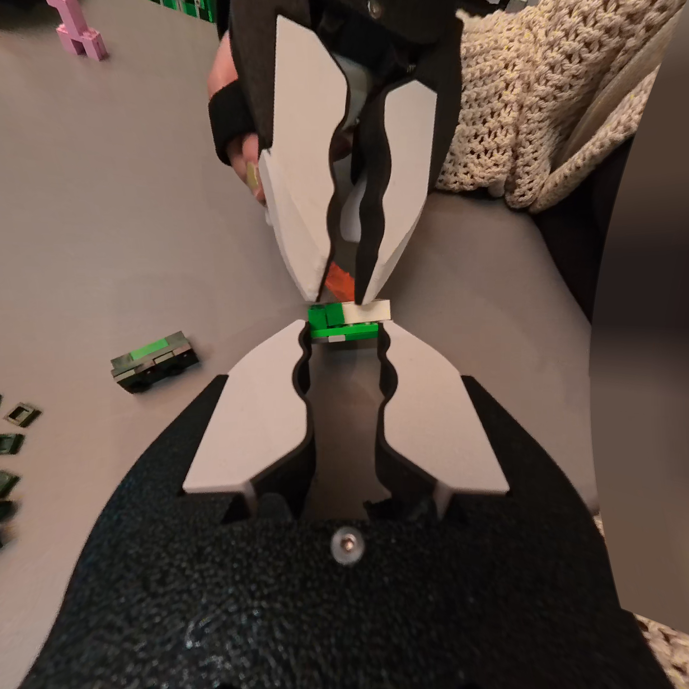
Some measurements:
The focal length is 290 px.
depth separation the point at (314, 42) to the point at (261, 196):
1.1 inches.
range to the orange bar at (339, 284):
7.2 inches.
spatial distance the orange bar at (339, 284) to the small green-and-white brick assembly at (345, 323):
2.0 inches.
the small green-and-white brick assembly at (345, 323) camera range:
5.5 inches.
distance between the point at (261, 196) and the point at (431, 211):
7.0 inches.
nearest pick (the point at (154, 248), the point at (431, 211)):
The point at (154, 248).
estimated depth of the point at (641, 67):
7.2 inches.
